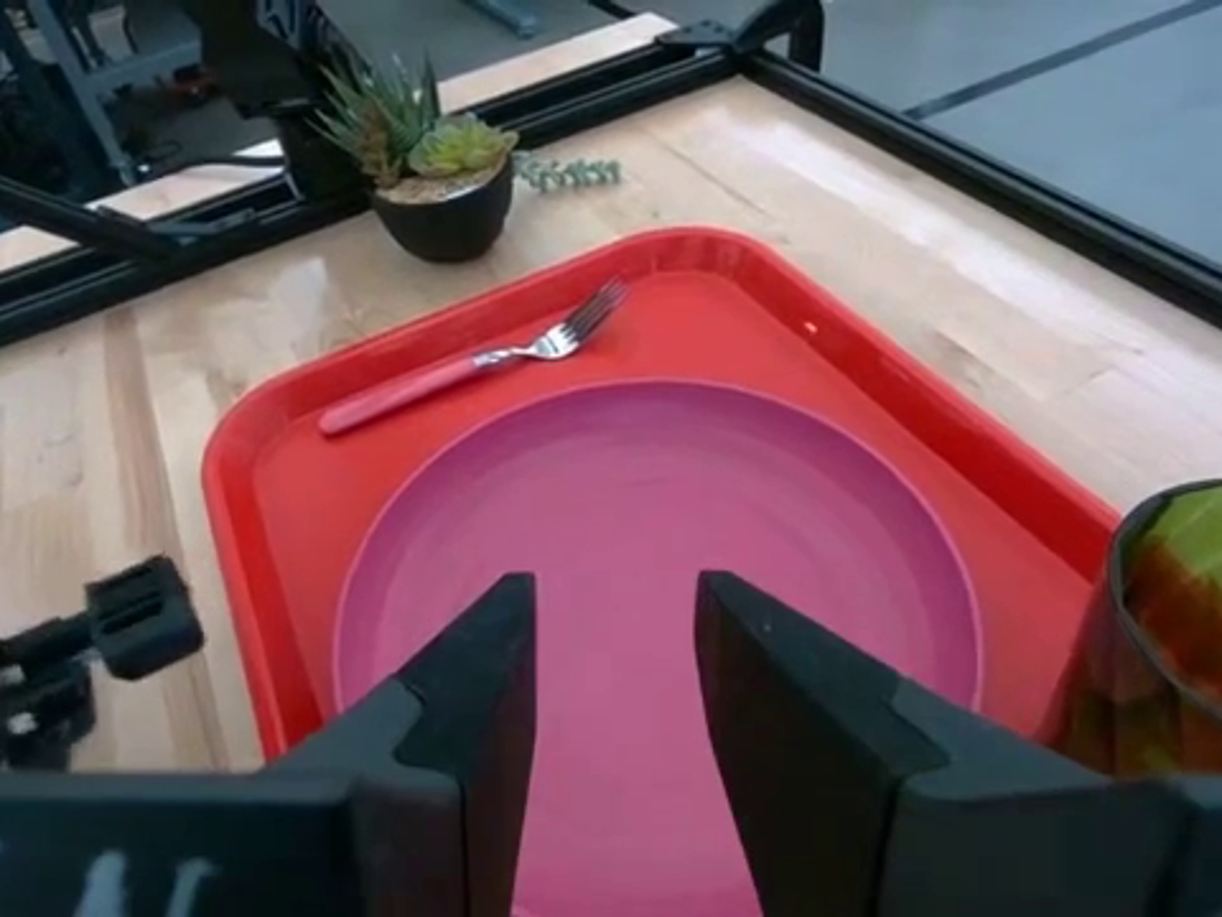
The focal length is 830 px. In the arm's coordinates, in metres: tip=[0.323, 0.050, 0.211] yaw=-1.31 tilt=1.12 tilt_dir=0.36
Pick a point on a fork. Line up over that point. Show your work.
Fork: pixel (571, 332)
Going straight down, the gripper lands: below the picture
Offset right in the picture ~ -0.030 m
Offset up in the picture ~ 0.326 m
Picture right, in the arm's axes = (cos(yaw), sin(yaw)) = (cos(-1.31), sin(-1.31)) = (0.258, -0.966)
Picture up, in the arm's axes = (-sin(yaw), cos(yaw)) = (0.966, 0.258)
Move = offset right * picture right + offset up * picture up = -0.030 * (0.258, -0.966) + 0.326 * (0.966, 0.258) = (0.307, 0.113) m
New position = tip + move = (0.323, 0.050) + (0.307, 0.113) = (0.630, 0.163) m
Length of the move = sqrt(0.307**2 + 0.113**2) = 0.327 m
Lined up before the move (within 0.02 m)? 0.327 >= 0.02, so no
